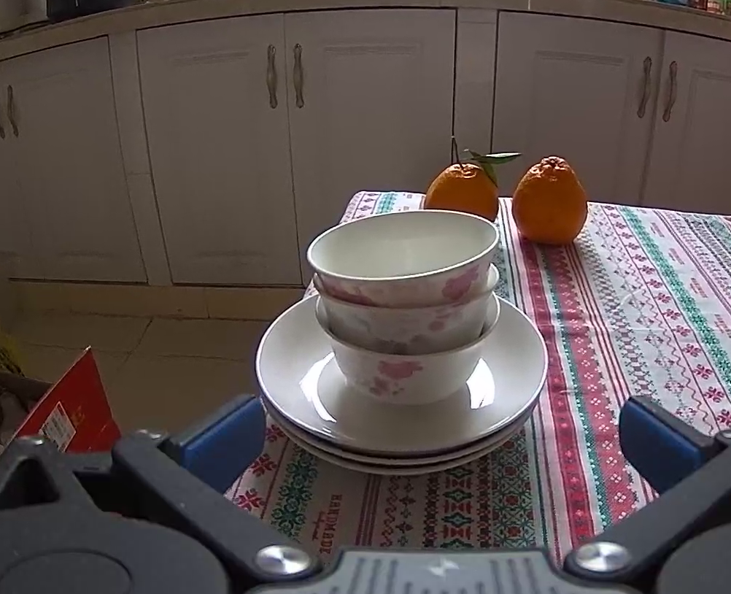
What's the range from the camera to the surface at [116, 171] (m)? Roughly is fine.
1.28 m
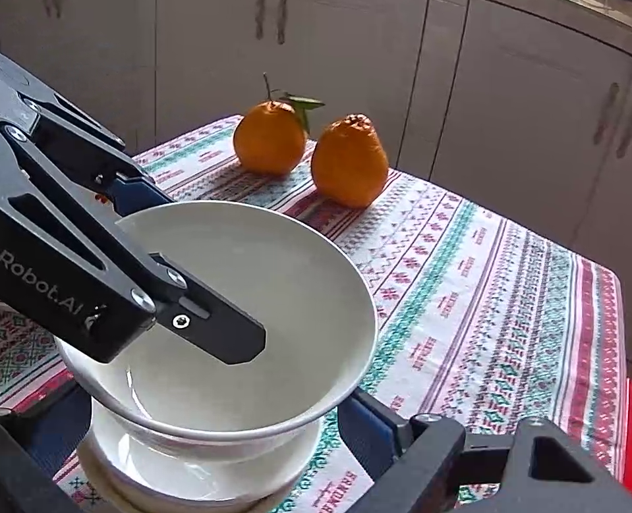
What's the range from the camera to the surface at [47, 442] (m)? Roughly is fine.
0.10 m
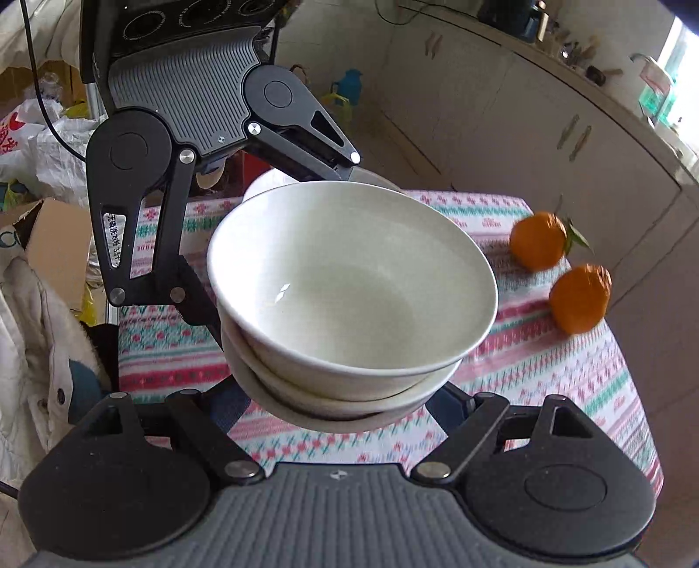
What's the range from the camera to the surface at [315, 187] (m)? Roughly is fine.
0.14 m
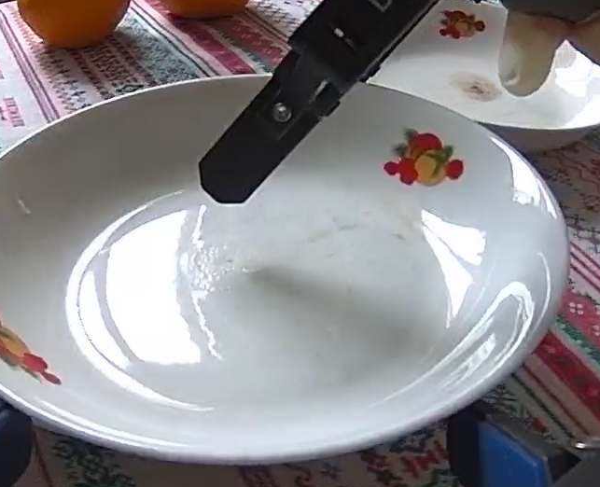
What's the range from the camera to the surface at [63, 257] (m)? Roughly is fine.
0.19 m
